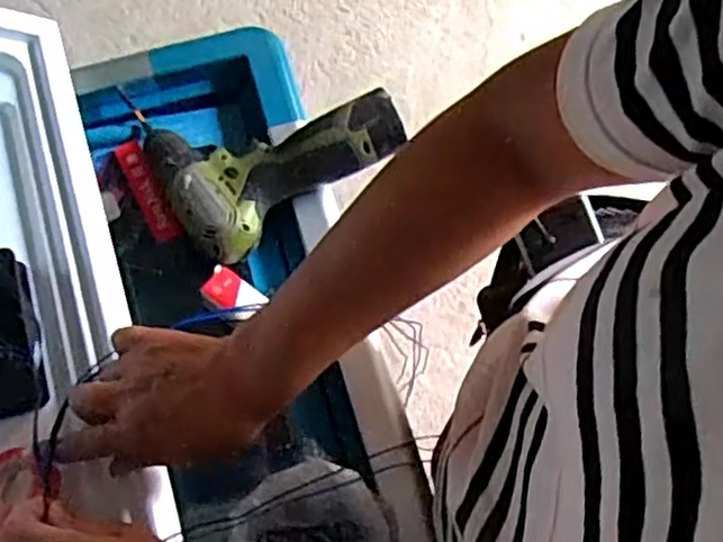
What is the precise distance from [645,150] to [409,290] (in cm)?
15.9

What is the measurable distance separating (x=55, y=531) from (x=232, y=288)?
0.220m

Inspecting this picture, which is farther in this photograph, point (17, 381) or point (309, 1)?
point (309, 1)

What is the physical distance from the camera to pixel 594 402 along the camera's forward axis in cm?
27.7

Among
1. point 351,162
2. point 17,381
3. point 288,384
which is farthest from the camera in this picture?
point 351,162

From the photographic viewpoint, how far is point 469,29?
5.657ft

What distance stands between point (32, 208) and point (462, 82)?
4.063 feet

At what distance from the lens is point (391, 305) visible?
16.96 inches

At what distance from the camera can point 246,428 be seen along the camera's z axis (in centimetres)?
46.4

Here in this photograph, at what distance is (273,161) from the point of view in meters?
0.612

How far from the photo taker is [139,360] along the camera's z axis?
0.475m

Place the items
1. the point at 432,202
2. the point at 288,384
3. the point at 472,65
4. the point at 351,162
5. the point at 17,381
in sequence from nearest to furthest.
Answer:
the point at 432,202
the point at 288,384
the point at 17,381
the point at 351,162
the point at 472,65

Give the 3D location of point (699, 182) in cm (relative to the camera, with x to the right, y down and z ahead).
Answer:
(12.7, -3.3, 29.0)

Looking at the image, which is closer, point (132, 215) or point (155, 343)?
point (155, 343)

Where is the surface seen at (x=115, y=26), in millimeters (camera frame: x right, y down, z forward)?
(-569, -565, 1768)

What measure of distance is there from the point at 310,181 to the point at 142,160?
154 millimetres

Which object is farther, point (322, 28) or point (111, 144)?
point (322, 28)

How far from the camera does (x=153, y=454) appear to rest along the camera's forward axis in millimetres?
488

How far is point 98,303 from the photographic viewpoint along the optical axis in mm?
571

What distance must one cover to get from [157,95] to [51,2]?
1315mm

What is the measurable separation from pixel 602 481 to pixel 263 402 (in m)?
0.233

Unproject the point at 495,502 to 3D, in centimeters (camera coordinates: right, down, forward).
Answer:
(6.6, 11.4, 37.4)

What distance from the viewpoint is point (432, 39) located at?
5.618 ft
